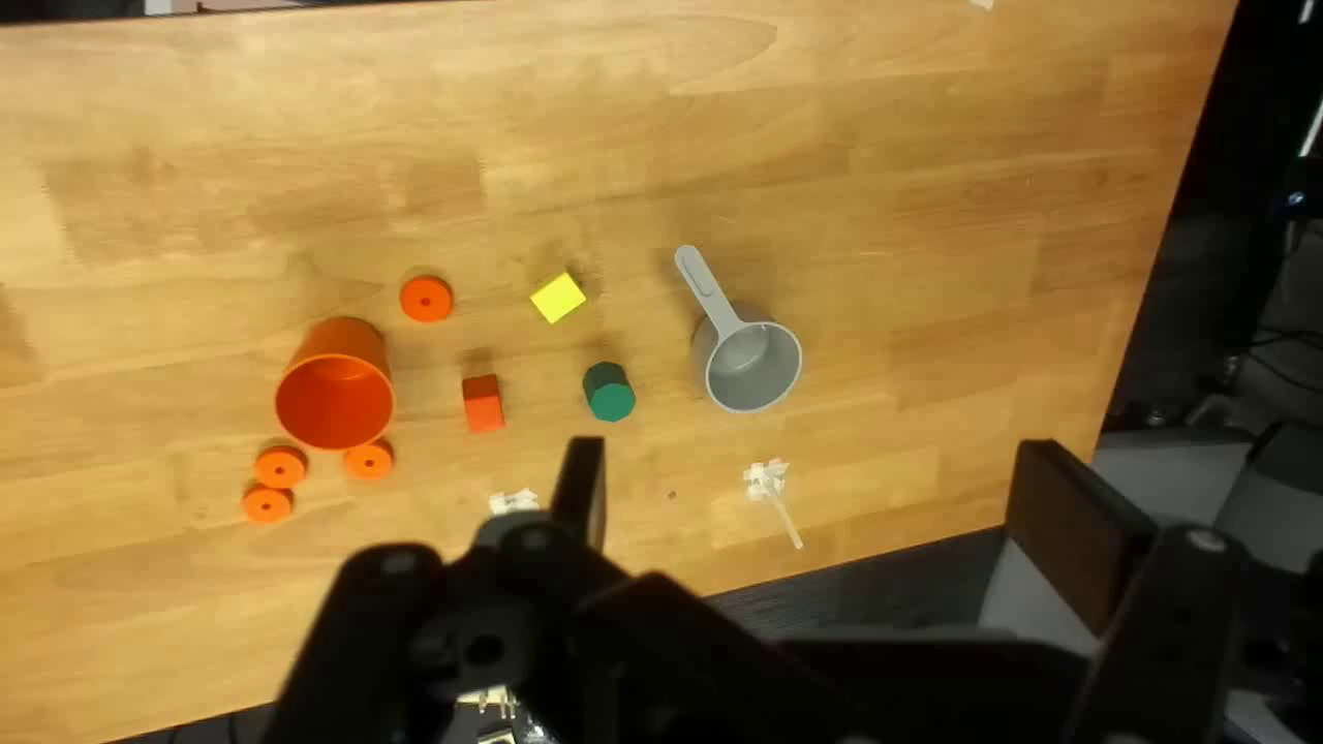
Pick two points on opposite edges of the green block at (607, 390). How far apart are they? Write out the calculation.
Physical size ≈ 5.4 cm
Edge pixels: (595, 362), (620, 420)
Apparent size = sqrt((620 - 595)^2 + (420 - 362)^2) = 63 px
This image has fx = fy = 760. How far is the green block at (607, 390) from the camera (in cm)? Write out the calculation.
Depth = focal length * physical size / apparent size = 760 * 5.4 / 63 = 65.1 cm
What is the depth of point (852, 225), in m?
0.66
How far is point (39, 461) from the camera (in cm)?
56.3
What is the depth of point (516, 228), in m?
0.58
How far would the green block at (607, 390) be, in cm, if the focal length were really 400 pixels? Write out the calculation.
Depth = focal length * physical size / apparent size = 400 * 5.4 / 63 = 34.3 cm
